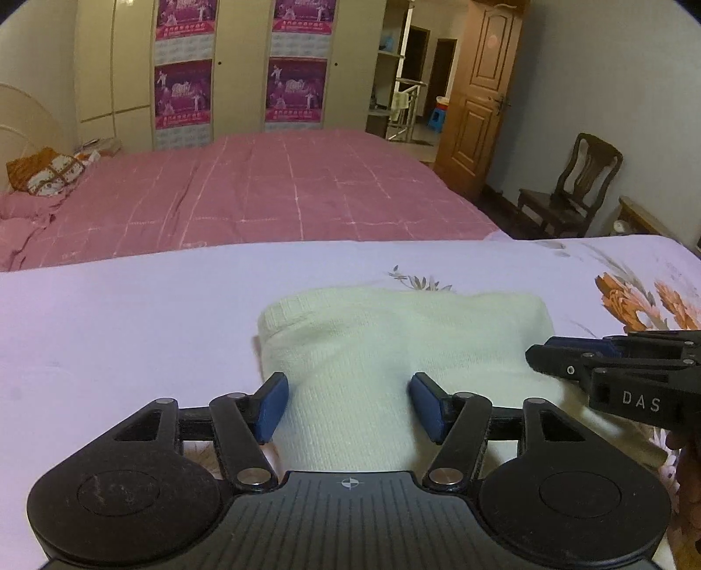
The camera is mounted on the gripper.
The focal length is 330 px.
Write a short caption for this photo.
Gripper handling pale cloth in a bedroom

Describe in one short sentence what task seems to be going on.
Grippers appear to be handling or folding a piece of fabric on a flat surface.

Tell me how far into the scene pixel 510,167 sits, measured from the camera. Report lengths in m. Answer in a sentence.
The camera is 2.43 metres from pixel 510,167.

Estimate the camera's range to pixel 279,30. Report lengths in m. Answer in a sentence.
That's 1.44 metres.

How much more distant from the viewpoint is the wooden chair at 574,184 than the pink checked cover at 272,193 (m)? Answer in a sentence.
I'd say 0.89 metres.

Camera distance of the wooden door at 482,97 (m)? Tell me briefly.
Looks like 2.24 metres.

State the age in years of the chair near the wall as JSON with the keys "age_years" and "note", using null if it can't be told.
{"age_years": null, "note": "The chair's age can't be told from the photo."}

